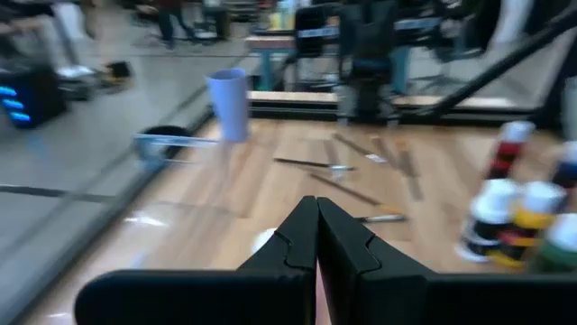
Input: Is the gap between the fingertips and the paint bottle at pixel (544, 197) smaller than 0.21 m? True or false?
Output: false
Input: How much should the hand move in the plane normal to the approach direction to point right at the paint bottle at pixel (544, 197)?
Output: right 0.235 m, down 0.069 m
